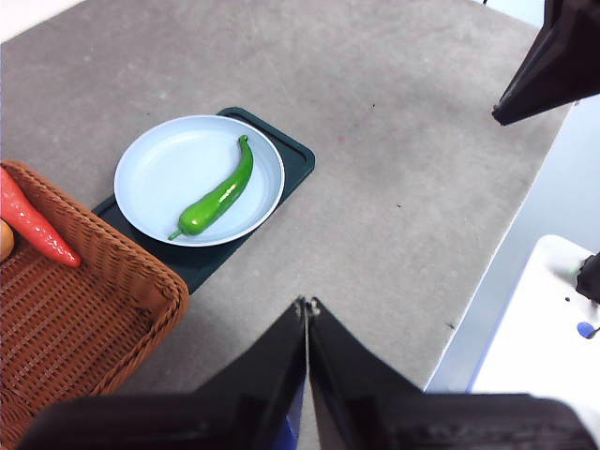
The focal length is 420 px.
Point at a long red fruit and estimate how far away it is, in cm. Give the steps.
Pixel: (33, 226)
Endpoints: (19, 232), (41, 214)
Span in pixels = sqrt((41 - 19)^2 + (232 - 214)^2) = 28 px
Actual span ≈ 2.8 cm
Distance from the camera = focal length * actual span / span in pixels = 420 * 2.8 / 28 = 42.0 cm
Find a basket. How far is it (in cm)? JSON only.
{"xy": [85, 320], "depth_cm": 43.0}
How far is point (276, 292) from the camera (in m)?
0.472
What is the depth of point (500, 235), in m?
0.533
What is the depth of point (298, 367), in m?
0.110
